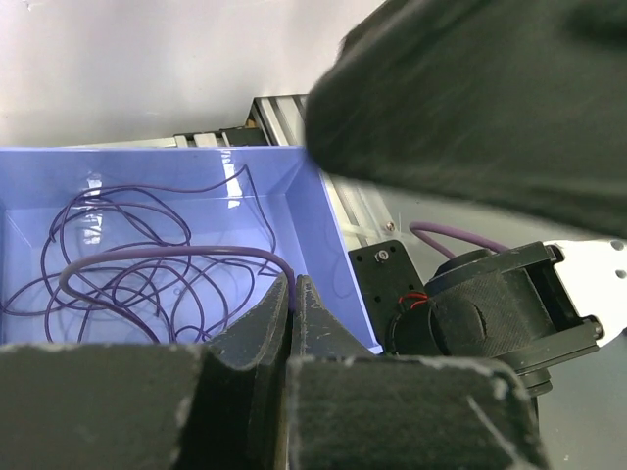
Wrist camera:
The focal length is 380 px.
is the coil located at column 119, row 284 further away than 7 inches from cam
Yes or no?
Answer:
yes
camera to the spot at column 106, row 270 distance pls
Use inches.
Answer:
I'd say 10.9 inches.
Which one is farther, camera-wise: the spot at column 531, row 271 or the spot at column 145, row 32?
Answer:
The spot at column 145, row 32, it's more distant.
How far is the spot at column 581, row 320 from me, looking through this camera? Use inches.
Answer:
It's about 8.3 inches away.
